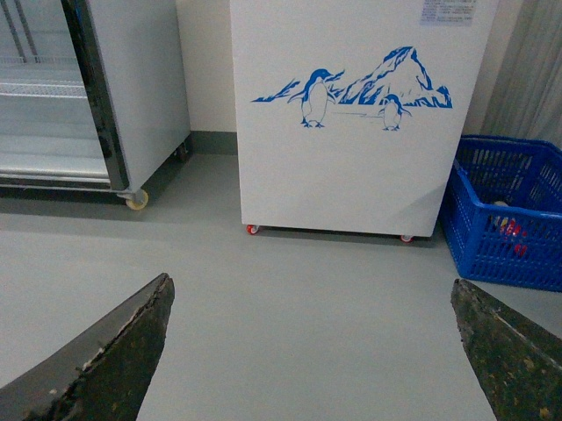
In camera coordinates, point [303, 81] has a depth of 71 cm.
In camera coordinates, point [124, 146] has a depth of 86 cm.
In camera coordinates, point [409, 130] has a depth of 74 cm.
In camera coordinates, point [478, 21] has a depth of 63 cm.
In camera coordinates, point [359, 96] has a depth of 72 cm.
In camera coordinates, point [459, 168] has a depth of 81 cm.
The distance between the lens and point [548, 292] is 78 cm.
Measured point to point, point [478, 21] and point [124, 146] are 80 cm apart.
